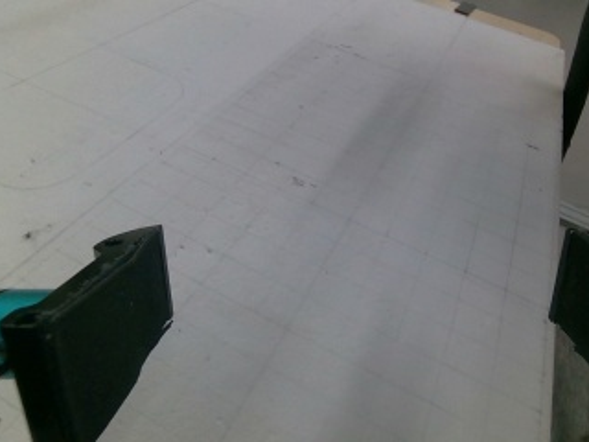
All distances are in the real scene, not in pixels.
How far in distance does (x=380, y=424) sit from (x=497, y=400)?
5.7cm

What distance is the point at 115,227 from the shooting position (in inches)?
8.52

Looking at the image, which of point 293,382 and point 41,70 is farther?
point 41,70

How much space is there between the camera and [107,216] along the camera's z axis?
0.221m

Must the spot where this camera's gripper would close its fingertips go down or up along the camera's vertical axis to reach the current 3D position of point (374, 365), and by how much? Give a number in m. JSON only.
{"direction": "down", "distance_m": 0.058}

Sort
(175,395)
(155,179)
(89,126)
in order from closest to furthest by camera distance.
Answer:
(175,395) < (155,179) < (89,126)

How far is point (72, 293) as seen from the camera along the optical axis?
67 millimetres

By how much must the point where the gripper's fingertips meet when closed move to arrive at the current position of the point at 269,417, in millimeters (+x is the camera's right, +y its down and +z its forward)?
(-27, 71, 49)

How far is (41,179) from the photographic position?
233 millimetres

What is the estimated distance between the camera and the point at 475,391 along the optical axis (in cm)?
17.5

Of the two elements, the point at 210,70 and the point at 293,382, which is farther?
the point at 210,70

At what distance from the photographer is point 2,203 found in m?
0.219

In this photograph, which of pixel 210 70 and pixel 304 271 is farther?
pixel 210 70

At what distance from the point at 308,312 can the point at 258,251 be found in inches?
1.71

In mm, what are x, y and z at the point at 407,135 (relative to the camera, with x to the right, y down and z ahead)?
(87, -65, 300)

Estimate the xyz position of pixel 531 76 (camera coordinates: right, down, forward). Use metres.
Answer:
(0.243, -0.149, 0.393)

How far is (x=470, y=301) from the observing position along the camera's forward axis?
207 millimetres

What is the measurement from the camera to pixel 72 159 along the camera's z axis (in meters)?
0.246

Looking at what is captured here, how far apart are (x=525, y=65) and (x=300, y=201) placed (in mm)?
333

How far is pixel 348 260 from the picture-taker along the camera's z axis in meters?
0.216

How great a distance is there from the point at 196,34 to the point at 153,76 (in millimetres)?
82

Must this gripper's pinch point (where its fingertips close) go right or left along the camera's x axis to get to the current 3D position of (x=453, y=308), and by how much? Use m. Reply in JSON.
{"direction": "right", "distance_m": 0.066}

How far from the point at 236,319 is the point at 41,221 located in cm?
11.6

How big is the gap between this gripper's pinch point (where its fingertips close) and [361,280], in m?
0.101

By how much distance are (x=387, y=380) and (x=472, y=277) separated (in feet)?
0.268

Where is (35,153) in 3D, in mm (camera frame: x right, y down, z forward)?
(-153, -40, 246)

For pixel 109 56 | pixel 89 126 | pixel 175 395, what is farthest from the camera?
pixel 109 56
